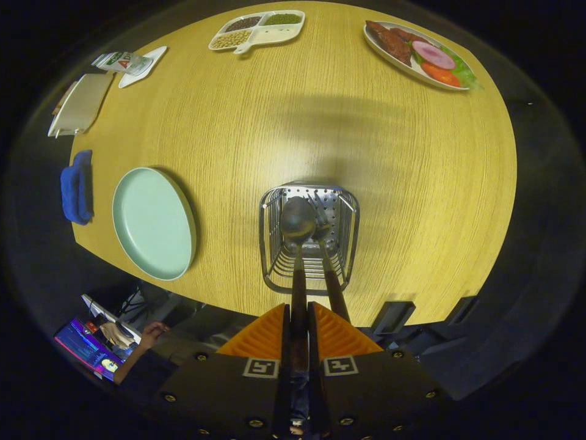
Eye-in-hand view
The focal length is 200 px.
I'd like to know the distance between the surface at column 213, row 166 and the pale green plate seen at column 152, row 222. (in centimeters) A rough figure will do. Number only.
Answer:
16
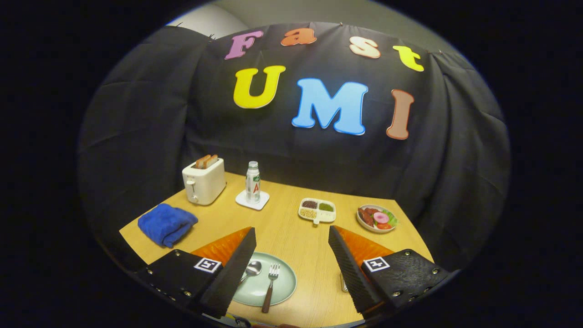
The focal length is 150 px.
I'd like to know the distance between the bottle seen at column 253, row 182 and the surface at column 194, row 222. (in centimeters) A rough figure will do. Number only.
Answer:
30
